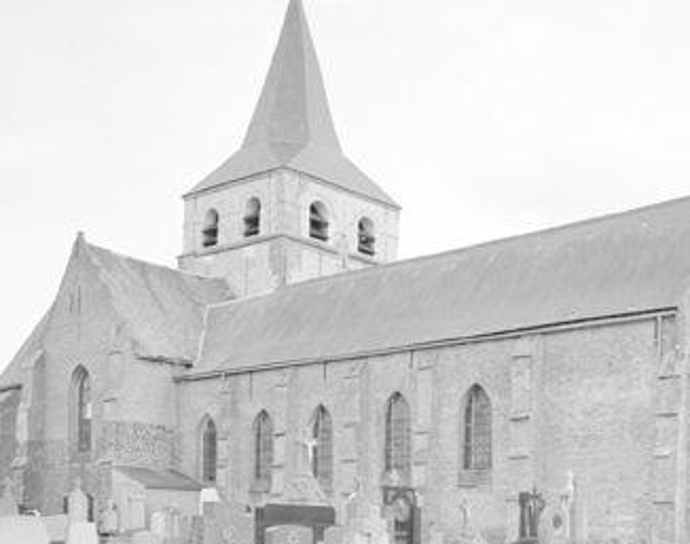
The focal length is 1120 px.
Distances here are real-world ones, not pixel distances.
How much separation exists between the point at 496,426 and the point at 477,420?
104 cm

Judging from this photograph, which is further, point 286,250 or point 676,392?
point 286,250

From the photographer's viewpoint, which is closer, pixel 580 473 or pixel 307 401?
pixel 580 473

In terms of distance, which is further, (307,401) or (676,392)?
(307,401)

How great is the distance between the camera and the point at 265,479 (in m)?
32.2

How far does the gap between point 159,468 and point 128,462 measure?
1250 millimetres

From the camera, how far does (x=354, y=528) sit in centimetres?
1166

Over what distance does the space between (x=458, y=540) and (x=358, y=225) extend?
2195 centimetres

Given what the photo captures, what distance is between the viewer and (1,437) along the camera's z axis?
37.6m

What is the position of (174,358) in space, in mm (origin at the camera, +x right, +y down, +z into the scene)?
(-5276, 2725, 35153)

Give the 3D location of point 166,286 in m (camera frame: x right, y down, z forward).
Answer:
(-5.88, 0.52, 37.53)

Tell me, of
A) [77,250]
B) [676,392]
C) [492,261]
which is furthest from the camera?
[77,250]

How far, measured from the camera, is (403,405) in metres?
28.6

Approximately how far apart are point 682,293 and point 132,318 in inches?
704

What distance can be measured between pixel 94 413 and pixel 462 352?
41.4 ft

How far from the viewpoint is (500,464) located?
25484 mm

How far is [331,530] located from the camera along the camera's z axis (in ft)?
39.5

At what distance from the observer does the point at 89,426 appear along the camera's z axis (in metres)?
34.6

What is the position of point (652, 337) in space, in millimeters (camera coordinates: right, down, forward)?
(6570, 1395, 23370)

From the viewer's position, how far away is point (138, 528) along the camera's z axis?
28.2 metres

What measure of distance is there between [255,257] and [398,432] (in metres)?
13.2

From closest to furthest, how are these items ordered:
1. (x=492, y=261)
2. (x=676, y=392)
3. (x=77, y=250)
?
(x=676, y=392) < (x=492, y=261) < (x=77, y=250)

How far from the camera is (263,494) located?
3171cm
